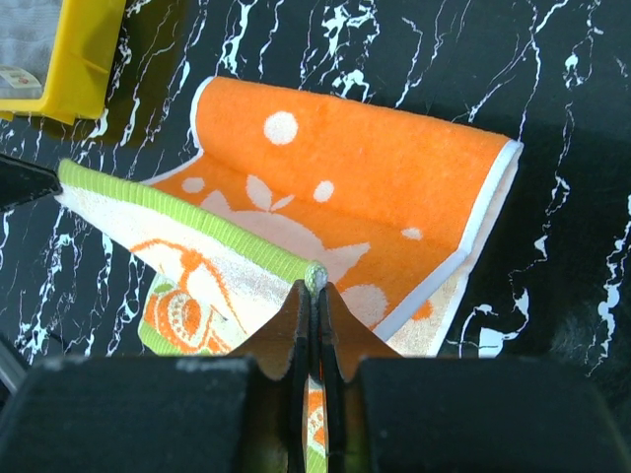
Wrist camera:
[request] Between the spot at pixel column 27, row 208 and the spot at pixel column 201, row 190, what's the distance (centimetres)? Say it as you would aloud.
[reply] Thirty-four centimetres
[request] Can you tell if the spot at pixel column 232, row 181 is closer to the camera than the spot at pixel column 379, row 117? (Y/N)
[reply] N
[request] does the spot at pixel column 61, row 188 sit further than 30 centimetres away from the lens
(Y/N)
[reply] N
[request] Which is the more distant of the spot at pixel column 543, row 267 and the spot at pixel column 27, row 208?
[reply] The spot at pixel column 27, row 208
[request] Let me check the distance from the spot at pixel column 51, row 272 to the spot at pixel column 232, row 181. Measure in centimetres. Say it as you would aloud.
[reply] Thirty centimetres
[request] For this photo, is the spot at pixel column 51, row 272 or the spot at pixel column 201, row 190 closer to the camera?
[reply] The spot at pixel column 201, row 190
